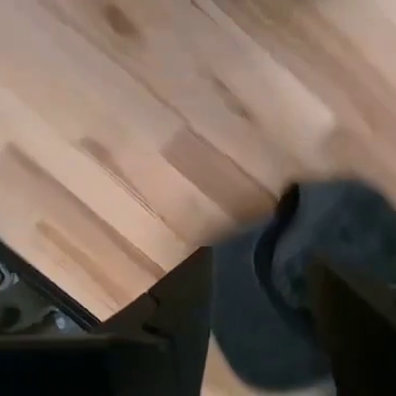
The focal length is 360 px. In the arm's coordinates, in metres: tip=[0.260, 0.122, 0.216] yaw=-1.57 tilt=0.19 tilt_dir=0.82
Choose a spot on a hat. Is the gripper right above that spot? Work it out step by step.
Hat: pixel (358, 247)
Spot straight below the gripper: (279, 164)
Gap right in the picture ≈ 0.075 m
Gap up in the picture ≈ -0.076 m
Picture right, in the arm's axes = (cos(yaw), sin(yaw)) = (cos(-1.57), sin(-1.57)) = (0.001, -1.000)
Picture up, in the arm's axes = (-sin(yaw), cos(yaw)) = (1.000, 0.001)
Move = gap right × picture right + gap up × picture up = 0.075 × (0.001, -1.000) + (-0.076) × (1.000, 0.001) = (-0.076, -0.075) m
New position = tip + move = (0.260, 0.122) + (-0.076, -0.075) = (0.184, 0.047) m
Distance to move = √((-0.076)² + (-0.075)²) = 0.107 m
Lined up (within 0.02 m)? 0.107 ≥ 0.02, so no
